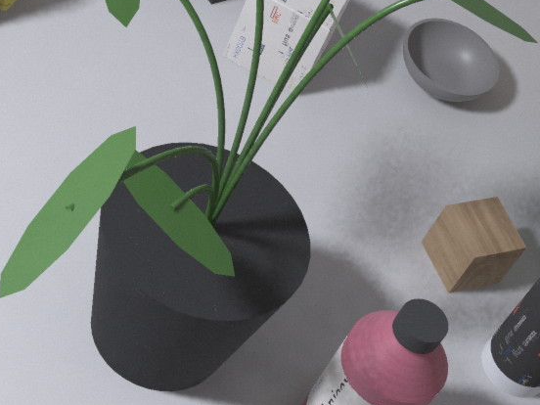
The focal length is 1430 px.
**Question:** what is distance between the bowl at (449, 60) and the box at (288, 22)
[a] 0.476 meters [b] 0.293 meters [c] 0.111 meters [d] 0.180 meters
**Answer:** d

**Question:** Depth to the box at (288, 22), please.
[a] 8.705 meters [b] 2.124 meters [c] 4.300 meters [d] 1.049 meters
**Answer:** d

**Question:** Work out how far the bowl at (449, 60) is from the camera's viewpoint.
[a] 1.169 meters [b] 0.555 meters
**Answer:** a

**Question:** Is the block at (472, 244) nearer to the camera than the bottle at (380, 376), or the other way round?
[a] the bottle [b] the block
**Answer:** a

